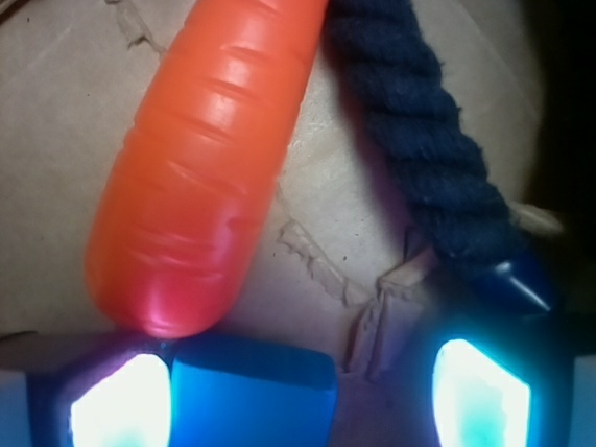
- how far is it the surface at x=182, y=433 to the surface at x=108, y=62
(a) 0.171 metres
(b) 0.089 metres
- (b)
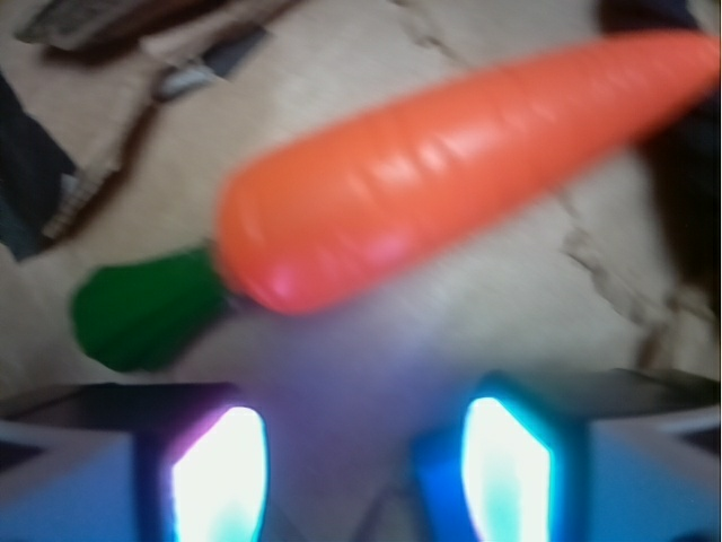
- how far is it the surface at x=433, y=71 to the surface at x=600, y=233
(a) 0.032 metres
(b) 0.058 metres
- (b)
